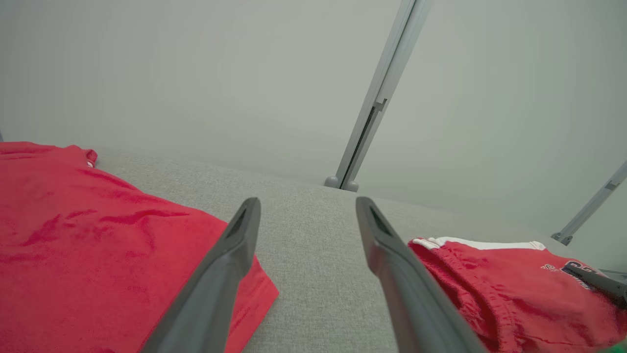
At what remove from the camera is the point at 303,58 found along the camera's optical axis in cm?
58.0

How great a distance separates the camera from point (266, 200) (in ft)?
1.052

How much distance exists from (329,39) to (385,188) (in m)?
0.468

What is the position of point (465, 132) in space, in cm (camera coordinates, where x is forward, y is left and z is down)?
(71.7, -45.5, -15.9)

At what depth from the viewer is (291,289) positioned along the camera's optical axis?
208 mm

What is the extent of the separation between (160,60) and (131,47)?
64 millimetres

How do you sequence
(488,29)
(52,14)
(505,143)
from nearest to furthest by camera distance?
(52,14) → (488,29) → (505,143)

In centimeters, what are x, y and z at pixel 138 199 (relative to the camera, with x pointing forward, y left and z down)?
(22.0, 16.2, 1.3)

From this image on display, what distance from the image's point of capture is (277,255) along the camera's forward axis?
0.775 ft

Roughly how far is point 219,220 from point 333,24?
1.760 ft

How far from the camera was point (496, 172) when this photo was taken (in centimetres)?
79.7

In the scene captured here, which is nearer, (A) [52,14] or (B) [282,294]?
(B) [282,294]

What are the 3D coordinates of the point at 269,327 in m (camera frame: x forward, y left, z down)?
(0.175, 0.032, 0.105)

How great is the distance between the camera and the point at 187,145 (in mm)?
660

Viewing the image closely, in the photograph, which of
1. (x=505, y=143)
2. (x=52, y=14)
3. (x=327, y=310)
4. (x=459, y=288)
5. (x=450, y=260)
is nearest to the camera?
(x=327, y=310)

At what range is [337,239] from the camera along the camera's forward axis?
285mm

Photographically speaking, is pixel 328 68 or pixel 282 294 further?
pixel 328 68

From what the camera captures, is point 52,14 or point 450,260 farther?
point 52,14

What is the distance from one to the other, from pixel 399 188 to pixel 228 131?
1.834 ft

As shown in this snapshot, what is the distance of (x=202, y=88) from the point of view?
58.9cm

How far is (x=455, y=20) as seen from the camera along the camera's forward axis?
56.7cm

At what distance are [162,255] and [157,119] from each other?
1.858ft

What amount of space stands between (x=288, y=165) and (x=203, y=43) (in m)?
0.365
